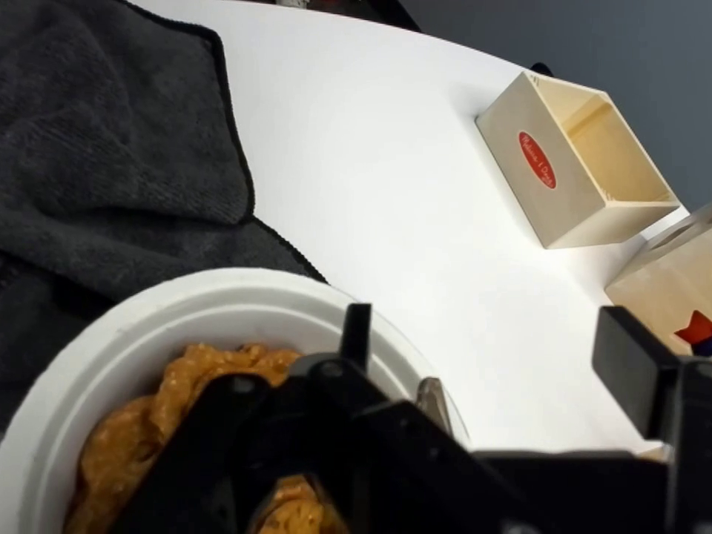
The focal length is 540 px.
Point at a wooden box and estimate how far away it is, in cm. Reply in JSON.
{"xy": [594, 193], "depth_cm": 39.3}
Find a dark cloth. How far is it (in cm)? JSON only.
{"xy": [79, 186], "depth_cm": 21.2}
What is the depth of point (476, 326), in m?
0.339
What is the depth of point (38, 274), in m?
0.190
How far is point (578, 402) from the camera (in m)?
0.357
